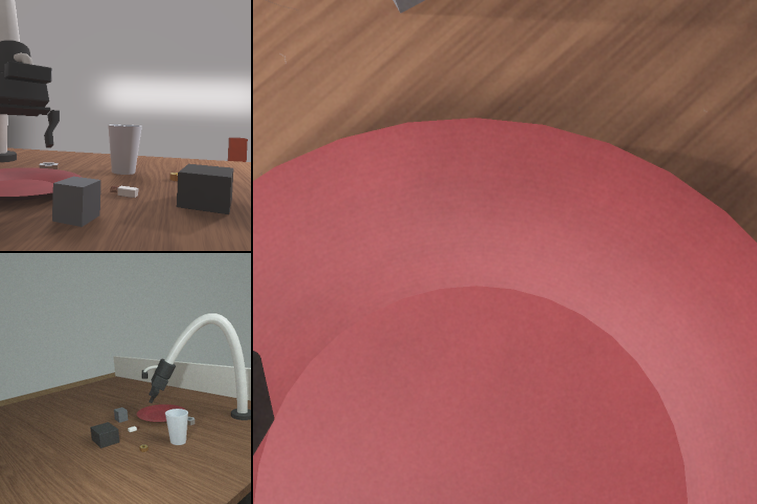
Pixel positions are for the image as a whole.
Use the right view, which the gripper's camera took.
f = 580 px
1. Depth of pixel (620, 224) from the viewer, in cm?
It's roughly 16.7 cm from the lens.
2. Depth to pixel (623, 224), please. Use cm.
Somewhere near 16.7 cm.
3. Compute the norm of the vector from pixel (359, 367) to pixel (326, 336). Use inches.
Looks like 0.5 in.
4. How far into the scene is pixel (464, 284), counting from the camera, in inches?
It's about 6.9 in away.
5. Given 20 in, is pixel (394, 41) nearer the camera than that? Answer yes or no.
yes
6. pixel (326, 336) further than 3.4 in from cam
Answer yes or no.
yes
